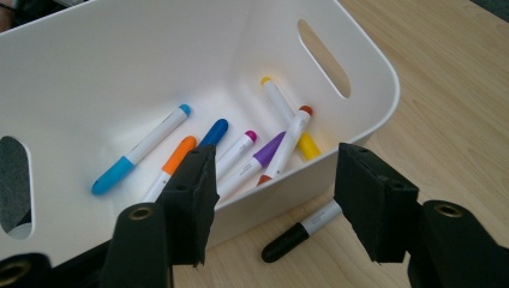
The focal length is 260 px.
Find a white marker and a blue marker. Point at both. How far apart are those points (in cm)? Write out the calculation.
White marker: pixel (244, 142), depth ≈ 28.4 cm
Blue marker: pixel (123, 167), depth ≈ 27.5 cm
Difference across the image ≈ 13.1 cm
Depth difference = 28.4 − 27.5 = 0.9 cm
Straight-line distance = √(difference across the image² + depth difference²) = √(13.1² + 0.9²) = 13.1 cm
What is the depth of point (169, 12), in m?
0.224
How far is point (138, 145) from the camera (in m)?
0.286
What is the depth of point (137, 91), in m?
0.277
